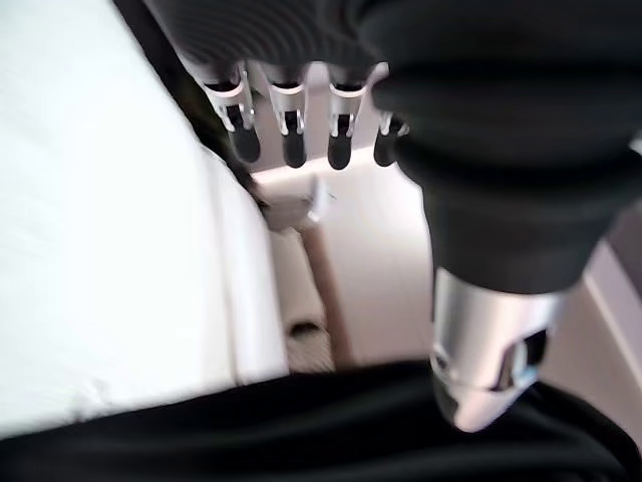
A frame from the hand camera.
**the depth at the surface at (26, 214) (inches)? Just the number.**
15.6

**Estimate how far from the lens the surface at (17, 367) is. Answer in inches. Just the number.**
13.4

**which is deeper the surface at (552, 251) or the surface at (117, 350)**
surface at (117, 350)

